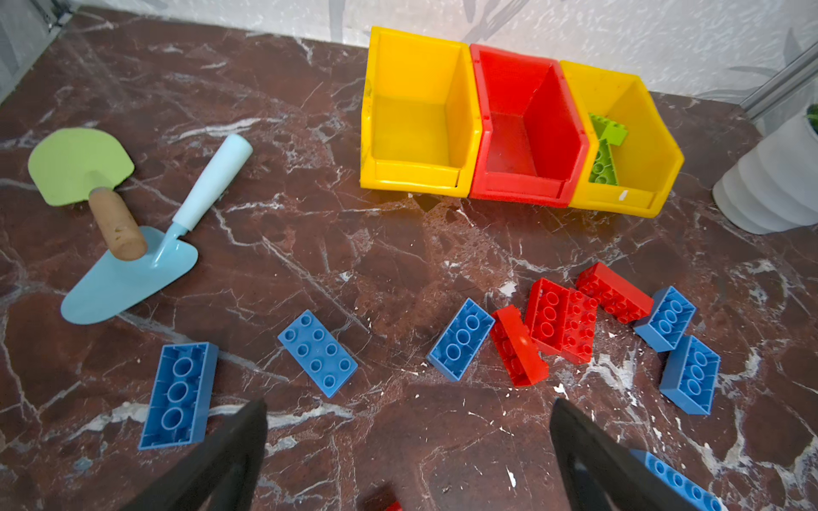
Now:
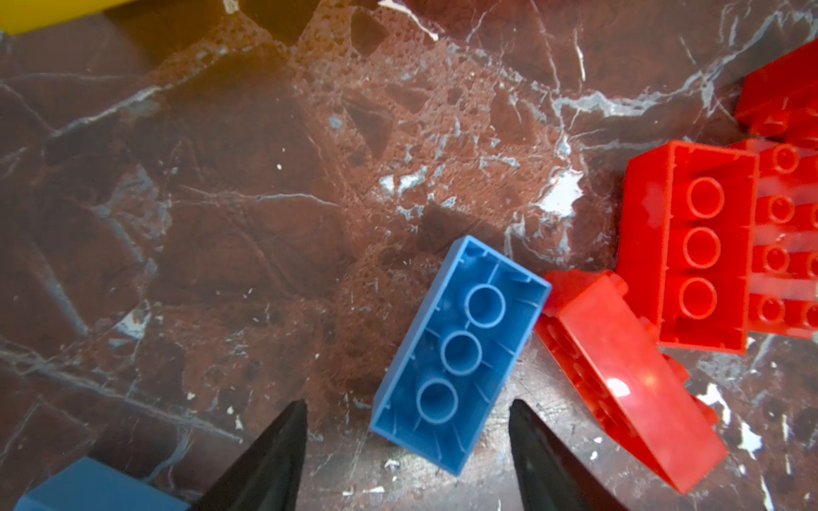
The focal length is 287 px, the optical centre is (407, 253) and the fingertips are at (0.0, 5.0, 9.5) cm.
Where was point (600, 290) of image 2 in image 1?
[513, 310]
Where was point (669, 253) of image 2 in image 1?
[539, 312]
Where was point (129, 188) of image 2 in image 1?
[360, 233]
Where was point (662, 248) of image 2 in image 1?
[535, 308]
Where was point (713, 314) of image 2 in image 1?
[552, 337]
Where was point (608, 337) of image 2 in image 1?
[513, 323]
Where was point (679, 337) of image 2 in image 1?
[539, 339]
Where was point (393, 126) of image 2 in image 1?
[452, 246]
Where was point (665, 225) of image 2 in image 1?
[536, 300]
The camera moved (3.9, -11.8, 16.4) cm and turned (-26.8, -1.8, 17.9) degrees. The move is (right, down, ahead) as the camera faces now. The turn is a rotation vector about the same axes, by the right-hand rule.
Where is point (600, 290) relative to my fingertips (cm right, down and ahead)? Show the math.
In image 1: (513, 310)
Lens distortion: small, but non-square pixels can throw off triangulation
Depth ≈ 8.5 cm
Right of the camera = (x - centre x) · depth / focal length = (600 - 407) · 8.5 / 287 = 5.7 cm
Down from the camera = (y - centre y) · depth / focal length = (290 - 253) · 8.5 / 287 = 1.1 cm
Offset = (right, down, depth) - fingertips = (5.7, 1.1, 8.5) - (0.0, 5.0, 9.5) = (5.7, -3.9, -1.0) cm
Between the fingers? no
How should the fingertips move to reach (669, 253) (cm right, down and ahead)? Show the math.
In image 1: (539, 312)
Lens distortion: small, but non-square pixels can throw off triangulation
Depth ≈ 10.0 cm
Right of the camera = (x - centre x) · depth / focal length = (669 - 407) · 10.0 / 287 = 9.1 cm
Down from the camera = (y - centre y) · depth / focal length = (253 - 253) · 10.0 / 287 = 0.0 cm
Offset = (right, down, depth) - fingertips = (9.1, 0.0, 10.0) - (0.0, 5.0, 9.5) = (9.1, -5.0, 0.5) cm
Between the fingers? no
